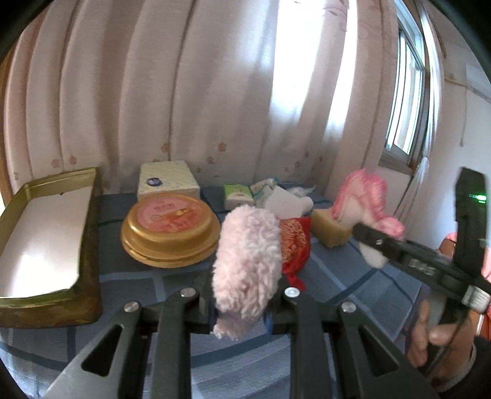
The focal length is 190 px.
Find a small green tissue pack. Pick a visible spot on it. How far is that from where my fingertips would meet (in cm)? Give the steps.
Where the fingertips would meet: pixel (240, 258), depth: about 13.1 cm
Small green tissue pack: pixel (238, 196), depth: about 31.5 cm
Ahead = object depth - fingertip depth = 31.5 - 13.1 = 18.4 cm
Right of the fingertips: about -0.3 cm
Down from the fingertips: about -5.6 cm
Straight-line distance = sqrt(ahead^2 + right^2 + down^2) = sqrt(18.4^2 + (-0.3)^2 + (-5.6)^2) = 19.2 cm
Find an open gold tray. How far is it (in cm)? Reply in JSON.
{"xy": [89, 245], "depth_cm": 14.6}
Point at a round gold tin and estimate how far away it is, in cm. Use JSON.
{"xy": [170, 232], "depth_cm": 16.9}
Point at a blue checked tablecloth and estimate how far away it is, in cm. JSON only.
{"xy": [153, 276], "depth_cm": 17.5}
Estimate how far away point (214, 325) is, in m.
0.067
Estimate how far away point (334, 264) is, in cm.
24.2
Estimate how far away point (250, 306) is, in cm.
6.8
